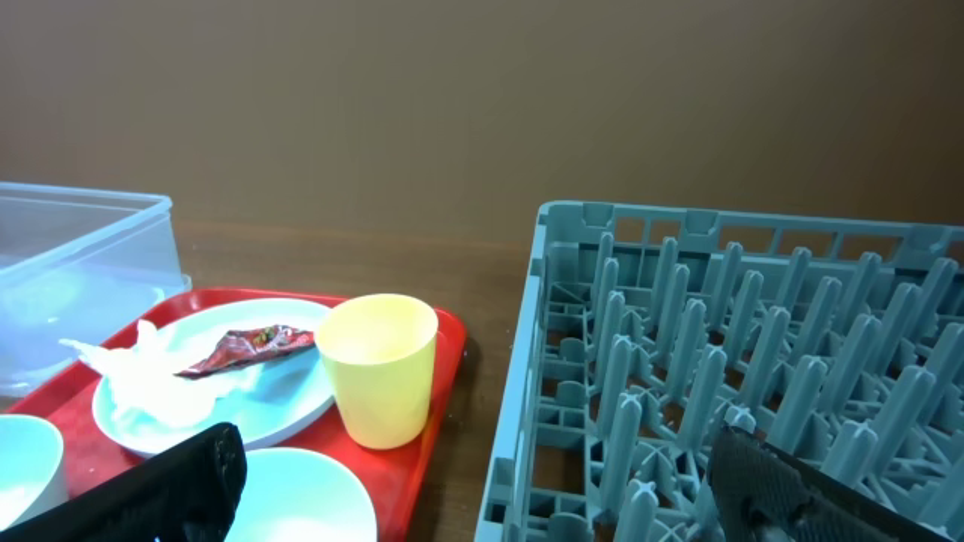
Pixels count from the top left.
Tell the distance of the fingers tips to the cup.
0.194m
